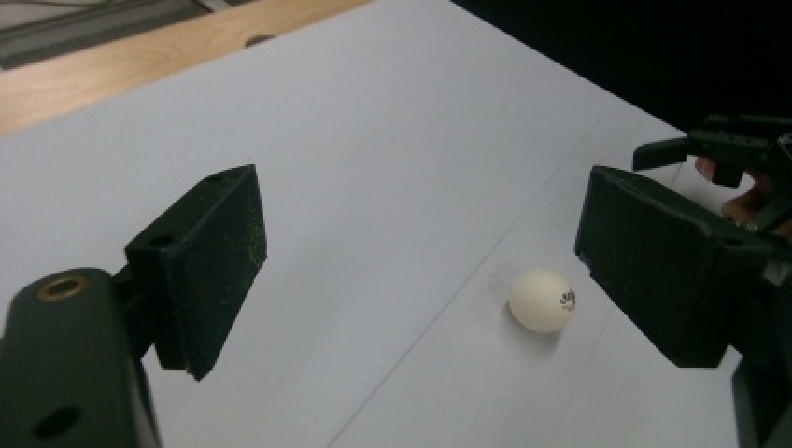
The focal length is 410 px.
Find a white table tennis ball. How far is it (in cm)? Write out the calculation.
Position in the image: (542, 294)
Edge pixels: (510, 300), (574, 300)
Apparent size = 574 - 510 = 64 px
True size: about 3.7 cm
Distance from the camera = focal length * true size / apparent size = 410 * 3.7 / 64 = 23.7 cm
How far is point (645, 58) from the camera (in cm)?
73.5
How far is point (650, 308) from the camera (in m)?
0.082
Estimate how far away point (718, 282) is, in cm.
6.9
